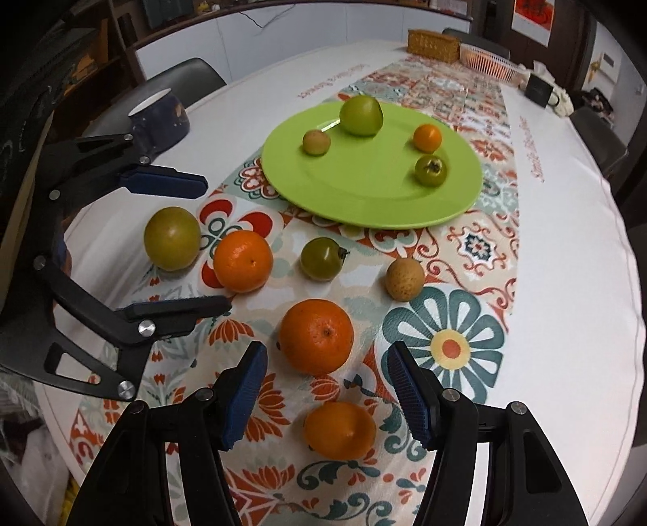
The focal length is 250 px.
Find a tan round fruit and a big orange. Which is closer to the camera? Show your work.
Tan round fruit: at (404, 279), depth: about 14.4 cm
Big orange: at (316, 337), depth: about 12.1 cm
Comparison: 12.1 < 14.4
Closer: big orange
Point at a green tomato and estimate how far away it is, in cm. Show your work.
Location: (322, 259)
Endpoints: (311, 279), (331, 239)
Span in the image = sqrt((331 - 311)^2 + (279 - 239)^2) = 45 px
Actual span: about 2.9 cm
Depth = focal length * actual span / span in the image = 250 * 2.9 / 45 = 16.1 cm
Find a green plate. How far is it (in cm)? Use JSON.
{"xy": [364, 202], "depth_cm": 18.5}
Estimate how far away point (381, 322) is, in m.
0.155
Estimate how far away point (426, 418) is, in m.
0.069
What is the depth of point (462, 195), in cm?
17.9
